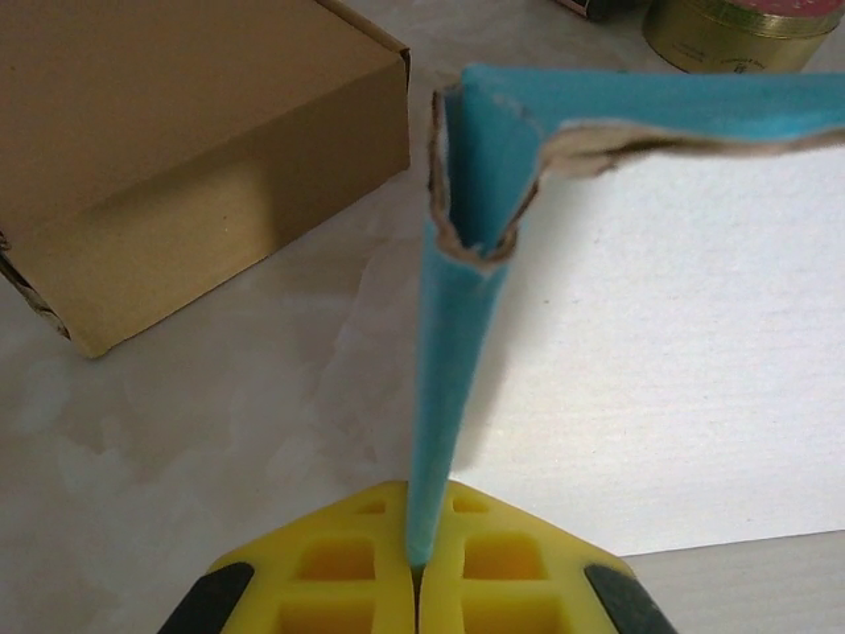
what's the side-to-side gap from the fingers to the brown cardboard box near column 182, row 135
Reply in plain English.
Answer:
Estimate: 7.3 cm left.
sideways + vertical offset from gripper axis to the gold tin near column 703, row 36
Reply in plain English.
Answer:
It's 15.6 cm right and 8.9 cm up.
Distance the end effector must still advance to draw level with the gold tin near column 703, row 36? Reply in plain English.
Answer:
Something like 25.3 cm.
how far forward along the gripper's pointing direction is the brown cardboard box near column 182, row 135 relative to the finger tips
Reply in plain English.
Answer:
Something like 9.9 cm.
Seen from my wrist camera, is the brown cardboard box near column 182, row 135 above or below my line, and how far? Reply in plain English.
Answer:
Target offset 5.4 cm up.
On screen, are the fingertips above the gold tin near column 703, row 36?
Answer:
No.
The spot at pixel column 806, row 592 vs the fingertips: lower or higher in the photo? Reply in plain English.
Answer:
In the photo, the spot at pixel column 806, row 592 appears lower than the fingertips.
